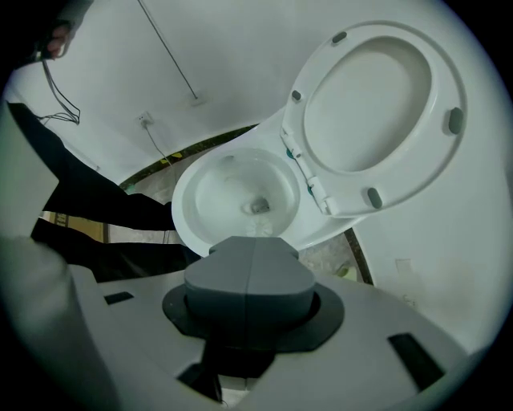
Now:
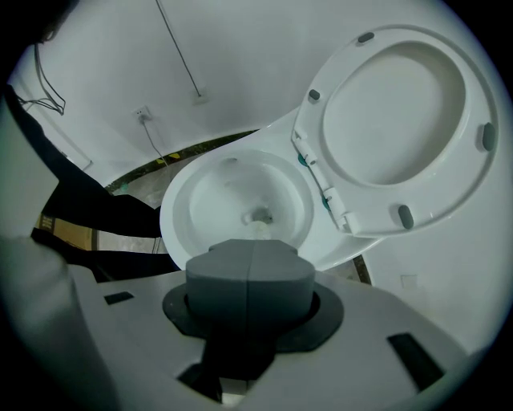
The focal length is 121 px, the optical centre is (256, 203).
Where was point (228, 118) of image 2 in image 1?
[224, 116]
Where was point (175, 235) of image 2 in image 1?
[187, 226]
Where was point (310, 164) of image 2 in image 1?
[296, 157]
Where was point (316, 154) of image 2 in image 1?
[300, 148]
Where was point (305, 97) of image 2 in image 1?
[289, 97]
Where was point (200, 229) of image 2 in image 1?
[206, 218]
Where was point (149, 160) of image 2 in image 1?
[153, 161]
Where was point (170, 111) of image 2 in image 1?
[169, 115]
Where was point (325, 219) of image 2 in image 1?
[311, 204]
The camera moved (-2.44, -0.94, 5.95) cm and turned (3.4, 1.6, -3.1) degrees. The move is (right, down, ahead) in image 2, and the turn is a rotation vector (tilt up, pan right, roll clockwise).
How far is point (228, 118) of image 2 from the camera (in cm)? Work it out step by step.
Match in image 1: (224, 116)
Lens distortion: too large to triangulate
Estimated depth ≈ 68.6 cm
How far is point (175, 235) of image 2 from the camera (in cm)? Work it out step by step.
Match in image 1: (187, 226)
Lens distortion: too large to triangulate
Estimated depth ≈ 23.5 cm
